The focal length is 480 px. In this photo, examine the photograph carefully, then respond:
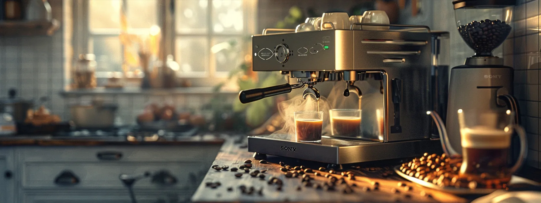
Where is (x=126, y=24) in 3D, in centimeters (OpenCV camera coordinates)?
(-98, -53, 323)

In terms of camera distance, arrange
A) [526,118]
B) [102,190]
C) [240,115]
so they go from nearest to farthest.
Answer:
1. [526,118]
2. [102,190]
3. [240,115]

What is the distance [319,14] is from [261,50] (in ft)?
5.25

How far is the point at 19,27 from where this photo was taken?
2984 mm

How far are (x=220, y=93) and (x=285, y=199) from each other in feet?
6.99

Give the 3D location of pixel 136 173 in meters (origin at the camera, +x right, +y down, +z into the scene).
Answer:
(-0.68, 0.36, 2.41)

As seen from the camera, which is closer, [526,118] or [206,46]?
[526,118]

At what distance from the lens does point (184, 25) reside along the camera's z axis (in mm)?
3248

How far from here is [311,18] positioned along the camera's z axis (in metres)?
1.52

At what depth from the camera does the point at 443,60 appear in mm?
1707

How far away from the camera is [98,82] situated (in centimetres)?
326

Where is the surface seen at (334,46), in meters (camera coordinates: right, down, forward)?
(0.17, -0.15, 1.26)

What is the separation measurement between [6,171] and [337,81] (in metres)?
1.88

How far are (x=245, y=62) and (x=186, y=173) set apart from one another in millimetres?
929

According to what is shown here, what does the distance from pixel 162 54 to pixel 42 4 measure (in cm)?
79

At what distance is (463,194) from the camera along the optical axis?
3.38 ft

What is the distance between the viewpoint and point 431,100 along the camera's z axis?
4.85 feet

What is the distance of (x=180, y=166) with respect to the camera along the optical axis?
7.96ft

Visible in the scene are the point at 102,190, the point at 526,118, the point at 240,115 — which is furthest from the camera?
the point at 240,115

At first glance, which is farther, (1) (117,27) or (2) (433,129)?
(1) (117,27)

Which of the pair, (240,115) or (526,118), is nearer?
(526,118)

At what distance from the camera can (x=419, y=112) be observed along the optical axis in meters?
1.44

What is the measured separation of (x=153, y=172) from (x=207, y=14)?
1272mm
